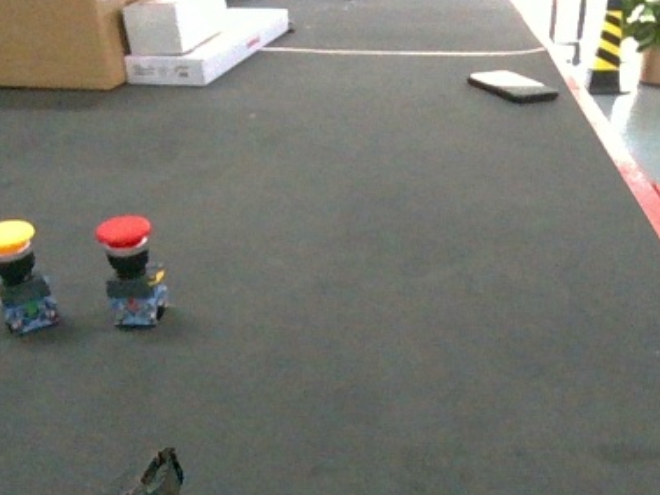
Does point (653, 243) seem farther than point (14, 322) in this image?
Yes

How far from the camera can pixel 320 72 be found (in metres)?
1.316

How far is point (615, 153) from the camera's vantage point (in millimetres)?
893

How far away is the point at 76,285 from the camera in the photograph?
613mm

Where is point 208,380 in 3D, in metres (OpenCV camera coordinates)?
(-0.082, 0.091, 0.483)

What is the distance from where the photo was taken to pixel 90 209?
30.51 inches

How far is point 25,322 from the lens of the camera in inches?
21.39

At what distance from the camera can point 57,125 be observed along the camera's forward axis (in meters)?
1.055

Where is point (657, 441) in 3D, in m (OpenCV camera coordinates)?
(0.200, 0.119, 0.408)

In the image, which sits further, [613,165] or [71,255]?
[613,165]

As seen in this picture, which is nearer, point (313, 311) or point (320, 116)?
point (313, 311)

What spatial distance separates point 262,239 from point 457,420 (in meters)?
0.317

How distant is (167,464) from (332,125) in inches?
37.49

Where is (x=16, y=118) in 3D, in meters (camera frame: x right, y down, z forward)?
(-0.455, -0.186, 1.097)

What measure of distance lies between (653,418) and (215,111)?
83.8 cm

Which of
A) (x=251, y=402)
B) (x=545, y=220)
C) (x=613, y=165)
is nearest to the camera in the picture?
(x=251, y=402)

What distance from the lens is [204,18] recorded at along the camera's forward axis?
133.2 cm

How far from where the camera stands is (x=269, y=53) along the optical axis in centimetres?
148.3

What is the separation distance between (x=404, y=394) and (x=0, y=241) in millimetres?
300

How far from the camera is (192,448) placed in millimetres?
422

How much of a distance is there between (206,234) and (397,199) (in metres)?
0.212

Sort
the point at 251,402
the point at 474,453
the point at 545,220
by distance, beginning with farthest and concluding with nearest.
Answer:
the point at 545,220
the point at 251,402
the point at 474,453

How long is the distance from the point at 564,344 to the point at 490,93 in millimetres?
738
